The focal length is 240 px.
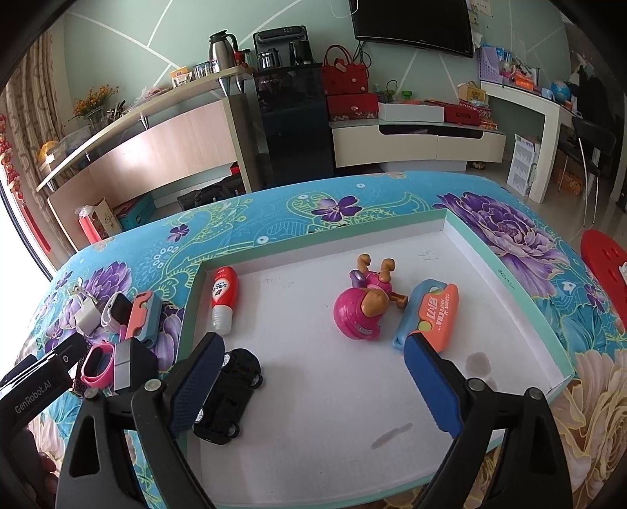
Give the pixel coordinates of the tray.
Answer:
(549,341)

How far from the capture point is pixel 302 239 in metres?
0.245

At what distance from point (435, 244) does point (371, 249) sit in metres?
0.076

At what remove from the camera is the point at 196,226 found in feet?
1.114

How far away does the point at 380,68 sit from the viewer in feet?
3.598

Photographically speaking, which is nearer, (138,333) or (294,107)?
(138,333)

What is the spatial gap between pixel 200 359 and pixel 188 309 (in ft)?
0.431

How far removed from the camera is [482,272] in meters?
0.202

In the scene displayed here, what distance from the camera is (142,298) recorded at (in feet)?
0.754

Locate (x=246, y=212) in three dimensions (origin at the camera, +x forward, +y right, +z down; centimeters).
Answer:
(34.4, -9.9, -8.6)

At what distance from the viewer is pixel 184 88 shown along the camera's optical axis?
1.964ft

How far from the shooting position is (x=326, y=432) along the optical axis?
0.133 m

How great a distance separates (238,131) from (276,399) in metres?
0.965

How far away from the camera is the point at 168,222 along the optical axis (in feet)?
1.205

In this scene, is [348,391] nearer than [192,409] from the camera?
No

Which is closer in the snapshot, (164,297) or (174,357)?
(174,357)

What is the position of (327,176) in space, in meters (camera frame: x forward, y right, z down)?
(1.234, 0.078, -0.504)

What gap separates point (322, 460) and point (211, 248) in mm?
273
